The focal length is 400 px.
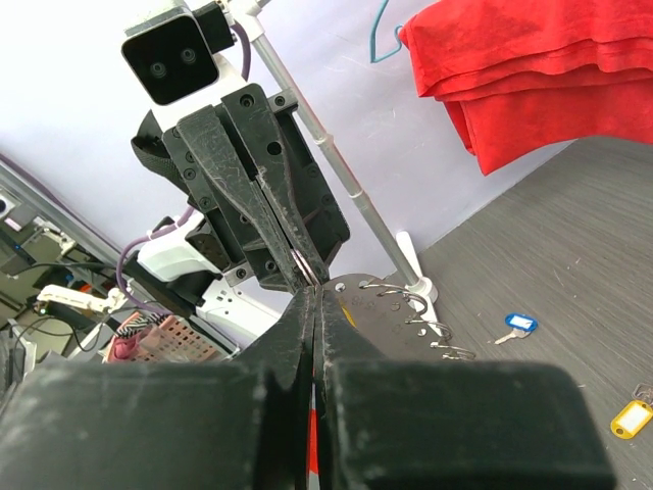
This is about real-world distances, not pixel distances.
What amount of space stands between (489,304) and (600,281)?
0.16 meters

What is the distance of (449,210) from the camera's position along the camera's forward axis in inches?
34.60

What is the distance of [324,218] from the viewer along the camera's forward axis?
0.754 ft

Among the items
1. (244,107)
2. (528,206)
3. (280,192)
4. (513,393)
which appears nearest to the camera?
(513,393)

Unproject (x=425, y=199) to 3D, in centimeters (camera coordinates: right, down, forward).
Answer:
(22.4, -10.7, 85.7)

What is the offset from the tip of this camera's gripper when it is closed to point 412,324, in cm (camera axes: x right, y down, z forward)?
(3.8, 1.1, 0.8)

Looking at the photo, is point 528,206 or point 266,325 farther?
point 528,206

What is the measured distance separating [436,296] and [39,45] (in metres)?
0.75

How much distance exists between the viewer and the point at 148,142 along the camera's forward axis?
28.1 centimetres

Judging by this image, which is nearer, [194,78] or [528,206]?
[194,78]

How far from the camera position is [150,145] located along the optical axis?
0.925 feet

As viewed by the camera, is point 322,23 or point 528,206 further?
point 528,206

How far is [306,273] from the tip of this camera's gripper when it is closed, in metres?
0.01

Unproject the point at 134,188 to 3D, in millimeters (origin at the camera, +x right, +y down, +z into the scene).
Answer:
(-335, -110, 715)

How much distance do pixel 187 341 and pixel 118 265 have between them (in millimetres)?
485

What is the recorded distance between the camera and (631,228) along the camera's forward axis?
0.59m

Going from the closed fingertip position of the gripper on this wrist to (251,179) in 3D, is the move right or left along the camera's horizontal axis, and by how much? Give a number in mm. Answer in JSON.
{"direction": "left", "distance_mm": 32}

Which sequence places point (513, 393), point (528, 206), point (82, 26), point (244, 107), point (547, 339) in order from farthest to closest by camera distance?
point (528, 206) > point (82, 26) > point (547, 339) > point (244, 107) > point (513, 393)

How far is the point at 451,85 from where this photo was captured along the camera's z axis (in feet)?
1.89

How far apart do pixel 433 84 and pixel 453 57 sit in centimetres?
4.4

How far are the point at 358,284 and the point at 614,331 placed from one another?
0.51 metres

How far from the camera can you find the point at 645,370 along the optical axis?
0.46 m

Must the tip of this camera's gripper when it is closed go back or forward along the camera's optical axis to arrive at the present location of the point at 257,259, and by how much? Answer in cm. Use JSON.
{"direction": "forward", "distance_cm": 7.4}

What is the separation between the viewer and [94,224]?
2.407ft

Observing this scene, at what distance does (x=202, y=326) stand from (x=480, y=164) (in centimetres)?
63.6

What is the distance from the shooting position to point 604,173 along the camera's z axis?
689 mm

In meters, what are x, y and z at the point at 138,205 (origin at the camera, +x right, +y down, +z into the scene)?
(-0.335, -0.081, 0.732)
